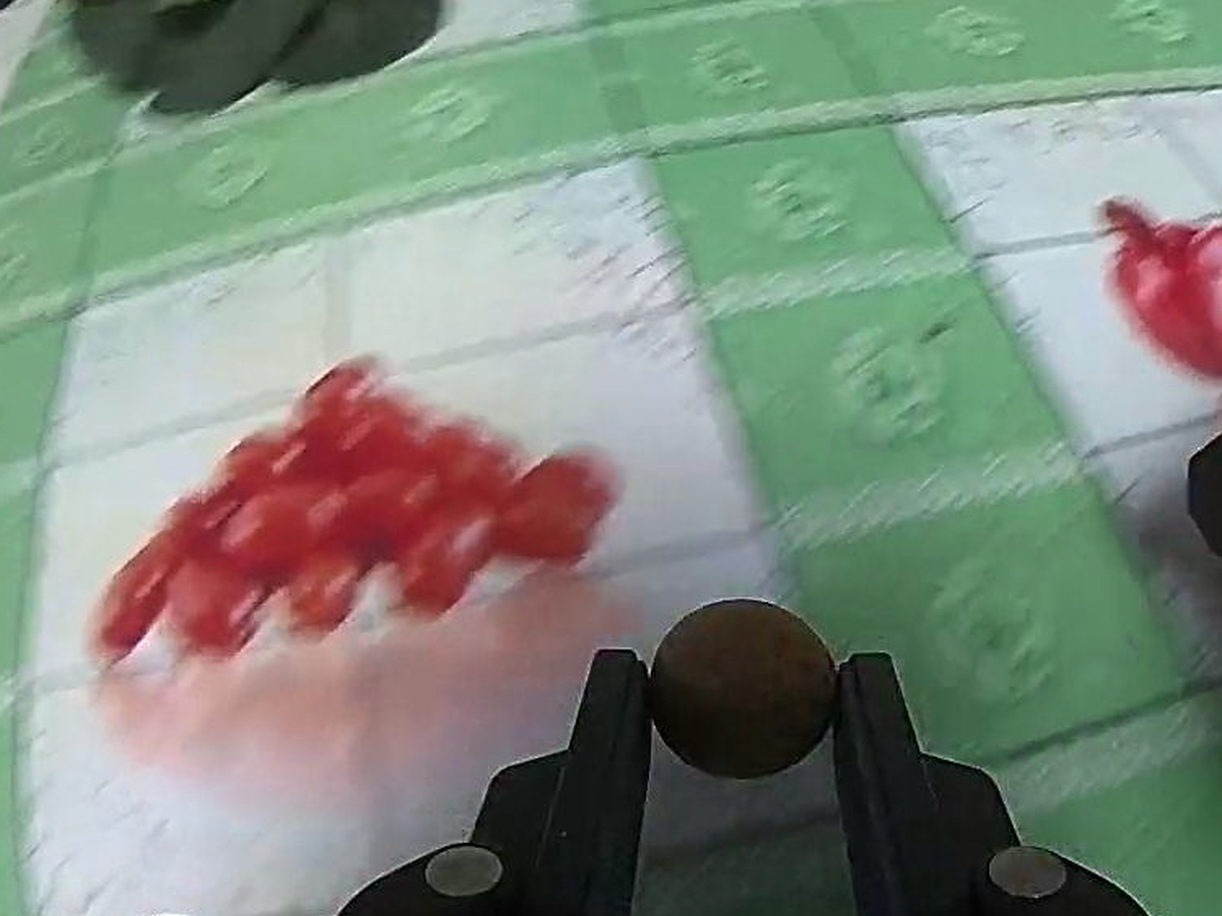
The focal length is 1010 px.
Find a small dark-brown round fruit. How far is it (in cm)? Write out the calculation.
Position in the image: (746, 713)
Edges: (741, 599), (741, 780)
Size in the image = 780 − 599 = 181 px
Actual size ≈ 2.2 cm
Depth = focal length × actual size / size in the image = 1010 × 2.2 / 181 = 12.3 cm
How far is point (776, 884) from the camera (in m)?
0.131
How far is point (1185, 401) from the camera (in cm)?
17.7
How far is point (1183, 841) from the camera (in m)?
0.131
